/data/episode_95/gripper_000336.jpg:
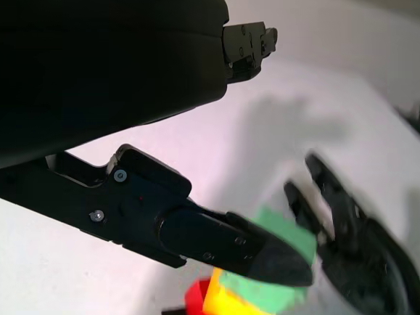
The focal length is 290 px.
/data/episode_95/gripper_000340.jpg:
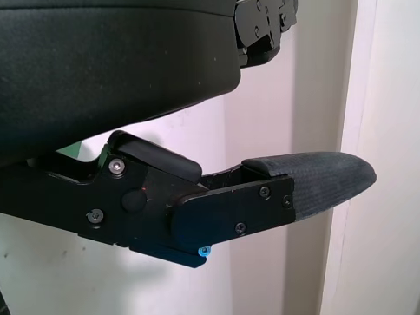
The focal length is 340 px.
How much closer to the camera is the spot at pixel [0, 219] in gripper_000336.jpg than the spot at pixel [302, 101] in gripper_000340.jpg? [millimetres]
337 mm

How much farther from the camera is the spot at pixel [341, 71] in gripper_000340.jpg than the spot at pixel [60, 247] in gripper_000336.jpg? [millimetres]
295 mm

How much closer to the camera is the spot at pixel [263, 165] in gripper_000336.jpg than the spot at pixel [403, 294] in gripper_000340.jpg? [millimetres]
292 mm

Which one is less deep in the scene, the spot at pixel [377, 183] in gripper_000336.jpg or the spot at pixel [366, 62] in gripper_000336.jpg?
the spot at pixel [377, 183] in gripper_000336.jpg

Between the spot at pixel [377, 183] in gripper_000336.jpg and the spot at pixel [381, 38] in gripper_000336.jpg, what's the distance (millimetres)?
358 mm

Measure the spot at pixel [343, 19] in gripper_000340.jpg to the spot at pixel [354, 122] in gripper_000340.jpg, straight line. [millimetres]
166 mm

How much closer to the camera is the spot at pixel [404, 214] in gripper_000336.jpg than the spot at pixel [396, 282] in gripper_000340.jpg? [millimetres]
234 mm

